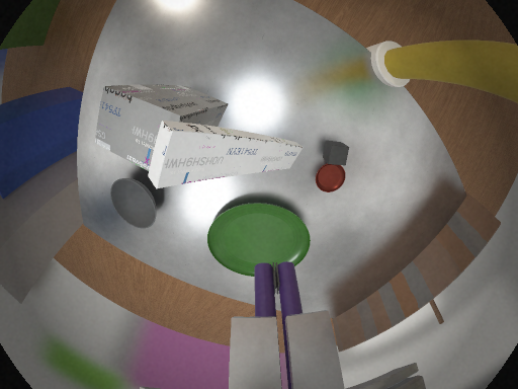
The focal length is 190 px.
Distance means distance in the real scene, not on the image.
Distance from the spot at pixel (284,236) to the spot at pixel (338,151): 229 millimetres
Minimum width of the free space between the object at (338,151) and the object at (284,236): 120 millimetres
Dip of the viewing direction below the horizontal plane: 60°
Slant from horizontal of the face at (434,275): 90°
